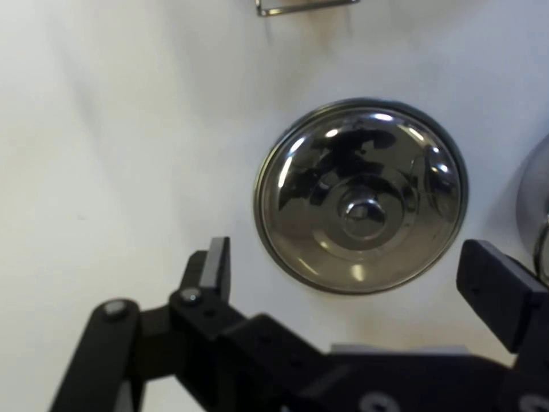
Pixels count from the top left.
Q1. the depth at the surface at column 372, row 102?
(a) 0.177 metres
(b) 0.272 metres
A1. (a)

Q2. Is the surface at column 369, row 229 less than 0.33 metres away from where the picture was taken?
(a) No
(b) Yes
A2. (b)

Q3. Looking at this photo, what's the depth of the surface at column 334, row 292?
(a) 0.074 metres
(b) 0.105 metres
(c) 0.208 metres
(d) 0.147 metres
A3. (c)

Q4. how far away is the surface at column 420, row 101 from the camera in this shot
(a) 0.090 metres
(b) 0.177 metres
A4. (b)

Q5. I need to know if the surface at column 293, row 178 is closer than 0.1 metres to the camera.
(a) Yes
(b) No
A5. (b)

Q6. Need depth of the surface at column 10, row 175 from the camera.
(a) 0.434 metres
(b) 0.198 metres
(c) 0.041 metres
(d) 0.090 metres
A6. (b)

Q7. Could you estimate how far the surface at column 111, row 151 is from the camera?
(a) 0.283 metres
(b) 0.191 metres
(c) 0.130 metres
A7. (b)

